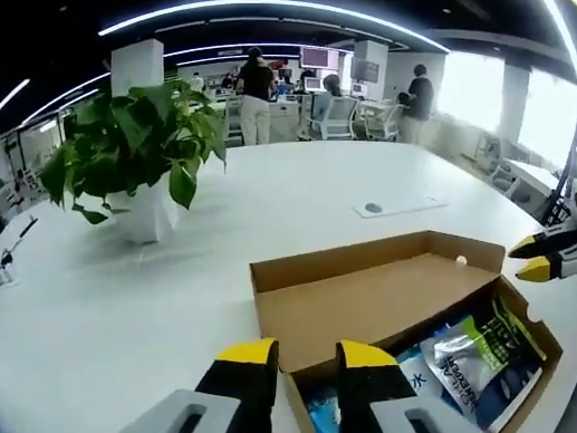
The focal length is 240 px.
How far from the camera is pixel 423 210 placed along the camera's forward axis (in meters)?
0.512

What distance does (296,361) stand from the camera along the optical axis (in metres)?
0.156

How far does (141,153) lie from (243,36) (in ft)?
20.569

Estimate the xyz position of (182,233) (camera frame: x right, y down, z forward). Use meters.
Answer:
(-0.210, 0.031, 0.431)

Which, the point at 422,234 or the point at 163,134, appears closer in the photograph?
the point at 163,134

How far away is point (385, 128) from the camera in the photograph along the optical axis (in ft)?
9.141

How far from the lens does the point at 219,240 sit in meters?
0.414

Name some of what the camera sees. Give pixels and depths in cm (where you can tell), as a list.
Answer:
- shoe box (386, 299): 22.8 cm
- potted plant (135, 154)
- white table (107, 310)
- flush socket strip (397, 208): 51.5 cm

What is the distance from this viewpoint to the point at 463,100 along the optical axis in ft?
10.807

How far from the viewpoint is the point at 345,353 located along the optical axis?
0.274 ft

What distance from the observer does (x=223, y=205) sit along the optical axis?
1.700 feet

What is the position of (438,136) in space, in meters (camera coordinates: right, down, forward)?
(2.874, -1.628, 3.741)

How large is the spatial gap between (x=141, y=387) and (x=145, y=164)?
304mm

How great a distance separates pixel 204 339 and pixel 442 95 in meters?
5.512

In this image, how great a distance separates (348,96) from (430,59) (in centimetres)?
357.3

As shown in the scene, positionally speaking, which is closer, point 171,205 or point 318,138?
point 171,205

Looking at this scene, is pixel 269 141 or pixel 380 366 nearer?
pixel 380 366

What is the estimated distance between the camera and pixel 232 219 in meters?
0.472
